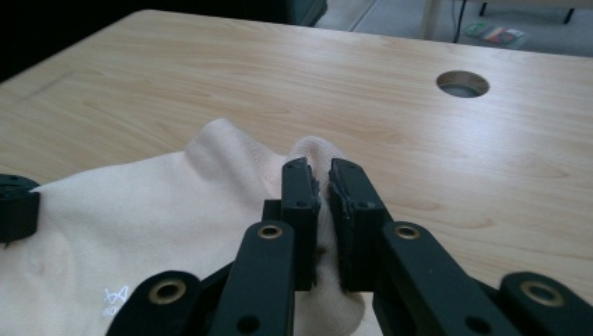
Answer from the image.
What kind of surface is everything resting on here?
A light wood-grain tabletop

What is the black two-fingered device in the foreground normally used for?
It is used for gripping and picking up objects.

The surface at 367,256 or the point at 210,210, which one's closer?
The surface at 367,256

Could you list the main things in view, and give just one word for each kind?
Cloth, gripper, table, hole, floor

